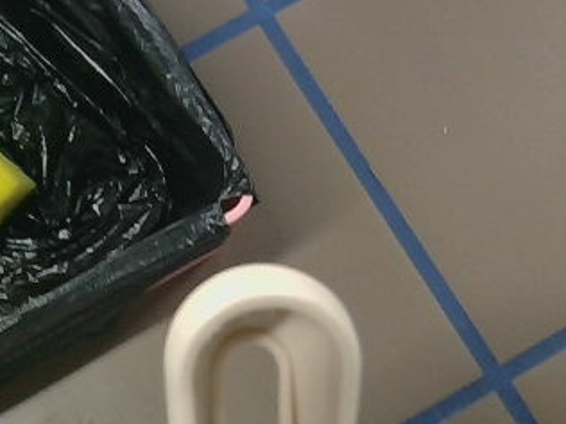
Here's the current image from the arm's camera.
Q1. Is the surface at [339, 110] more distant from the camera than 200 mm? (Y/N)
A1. Y

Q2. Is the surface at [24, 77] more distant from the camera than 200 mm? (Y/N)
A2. Y

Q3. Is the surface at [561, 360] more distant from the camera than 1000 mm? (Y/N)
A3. N

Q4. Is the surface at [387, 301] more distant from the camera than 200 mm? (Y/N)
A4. Y

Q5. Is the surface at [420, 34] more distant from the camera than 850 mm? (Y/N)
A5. N

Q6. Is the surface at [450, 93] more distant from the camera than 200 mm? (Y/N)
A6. Y

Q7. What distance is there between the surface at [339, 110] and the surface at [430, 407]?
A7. about 167 mm

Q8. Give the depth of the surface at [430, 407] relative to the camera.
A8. about 434 mm

